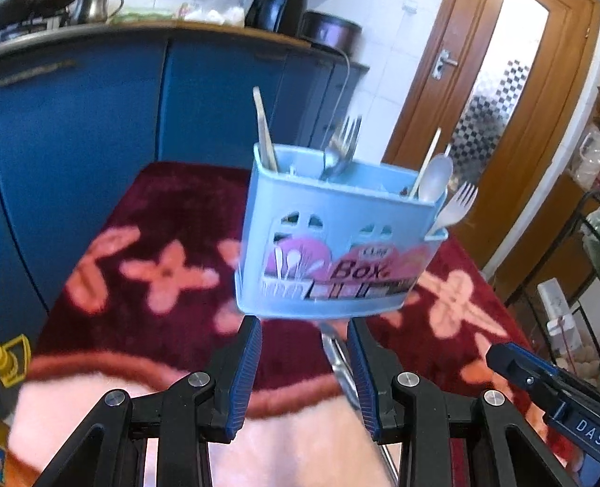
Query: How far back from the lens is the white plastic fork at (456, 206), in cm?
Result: 27.1cm.
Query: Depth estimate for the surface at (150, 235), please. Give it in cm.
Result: Approximately 30.4cm.
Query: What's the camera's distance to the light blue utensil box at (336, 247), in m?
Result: Looks like 0.224m.
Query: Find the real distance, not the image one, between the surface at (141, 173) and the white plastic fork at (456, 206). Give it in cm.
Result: I get 44.7cm.
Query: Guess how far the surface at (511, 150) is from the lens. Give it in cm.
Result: 117.8cm from the camera.
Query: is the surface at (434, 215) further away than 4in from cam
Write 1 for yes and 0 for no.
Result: 1
